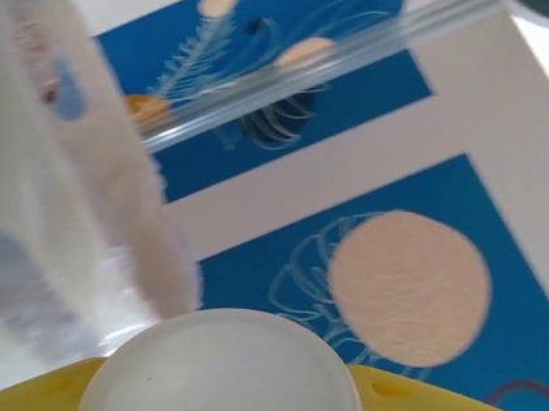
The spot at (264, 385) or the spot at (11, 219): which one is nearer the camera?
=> Pretty sure it's the spot at (264, 385).
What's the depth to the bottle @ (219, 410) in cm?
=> 6.4 centimeters or so.
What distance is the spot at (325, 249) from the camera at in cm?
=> Looks like 84.0 centimeters.
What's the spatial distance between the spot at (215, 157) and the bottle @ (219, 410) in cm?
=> Best guess: 82.9 centimeters.
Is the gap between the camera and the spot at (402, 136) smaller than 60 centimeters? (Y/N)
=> N
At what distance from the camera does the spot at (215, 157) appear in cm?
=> 88.0 centimeters from the camera.
